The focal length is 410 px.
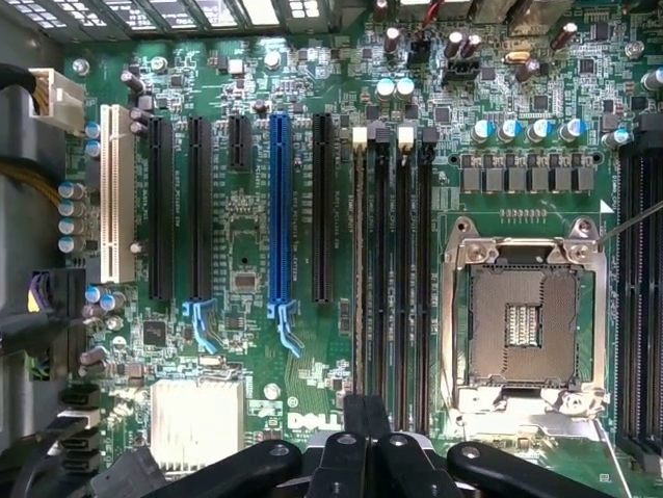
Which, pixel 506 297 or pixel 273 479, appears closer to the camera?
pixel 273 479

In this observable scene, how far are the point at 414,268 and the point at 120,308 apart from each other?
151mm

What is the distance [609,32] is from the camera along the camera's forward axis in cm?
19.1

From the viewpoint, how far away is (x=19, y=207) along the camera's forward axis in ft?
0.631

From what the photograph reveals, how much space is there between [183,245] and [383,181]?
0.105 metres

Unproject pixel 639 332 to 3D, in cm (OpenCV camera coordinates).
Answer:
(14.5, 3.9, 19.0)

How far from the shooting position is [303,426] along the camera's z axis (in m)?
0.203

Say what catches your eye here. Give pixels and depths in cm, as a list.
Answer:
- motherboard (248, 223): 20.5 cm
- CPU socket (524, 322): 19.4 cm

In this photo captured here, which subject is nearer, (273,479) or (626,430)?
(273,479)

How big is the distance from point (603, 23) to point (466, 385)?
0.597 feet

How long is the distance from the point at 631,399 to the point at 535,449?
0.163 ft

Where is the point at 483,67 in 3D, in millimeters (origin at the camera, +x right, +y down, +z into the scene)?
(73, -87, 196)

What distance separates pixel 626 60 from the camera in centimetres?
19.1

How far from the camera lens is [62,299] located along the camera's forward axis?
0.195 m

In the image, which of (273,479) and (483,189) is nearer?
(273,479)

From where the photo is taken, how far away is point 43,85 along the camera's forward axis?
0.185 m

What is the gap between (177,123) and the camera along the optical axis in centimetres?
20.7

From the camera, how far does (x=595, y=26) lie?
0.191 metres
